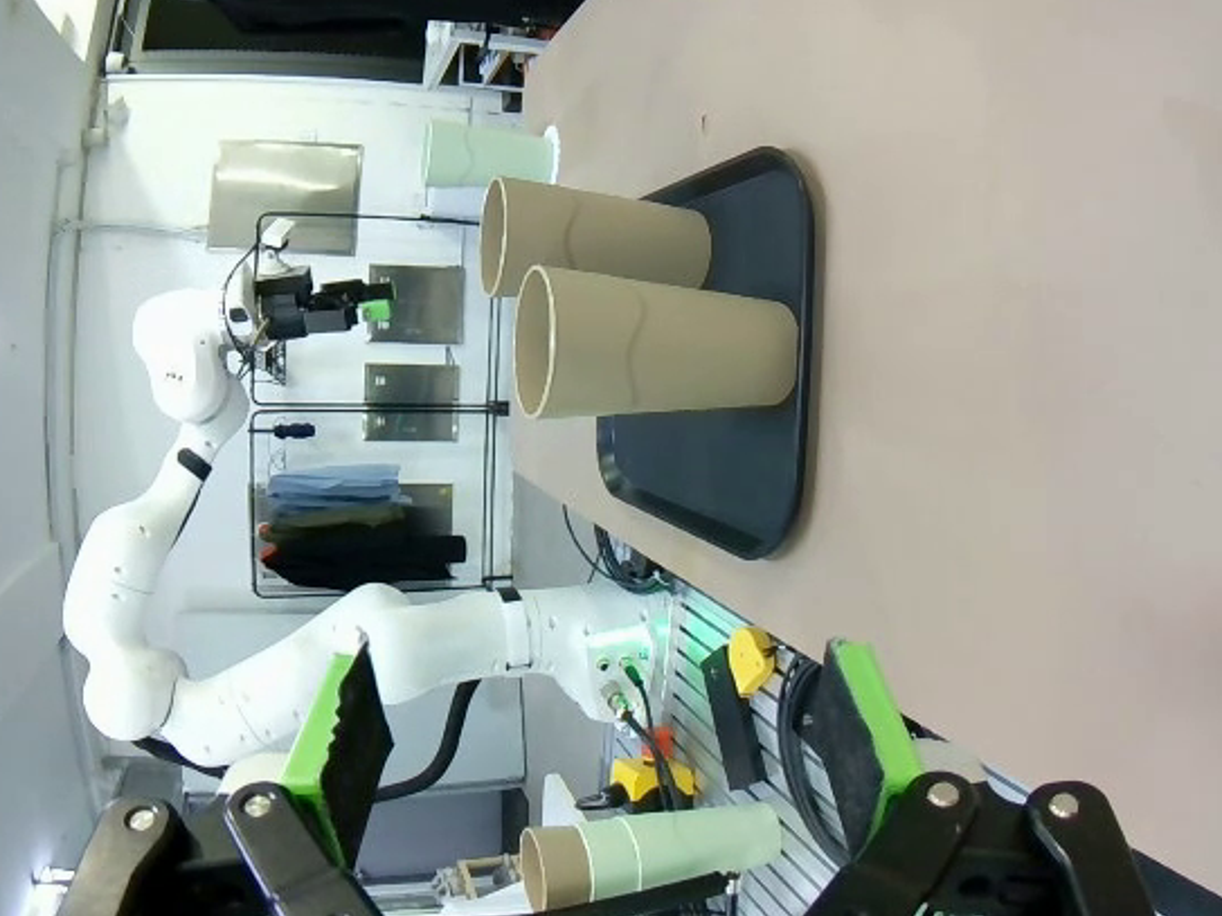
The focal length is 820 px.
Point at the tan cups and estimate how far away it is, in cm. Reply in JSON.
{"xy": [644, 352], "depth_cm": 43.6}
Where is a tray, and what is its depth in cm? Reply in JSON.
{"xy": [703, 467], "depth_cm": 59.9}
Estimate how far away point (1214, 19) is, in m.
0.202
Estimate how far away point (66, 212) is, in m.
3.619
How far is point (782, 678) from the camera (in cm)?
75.0
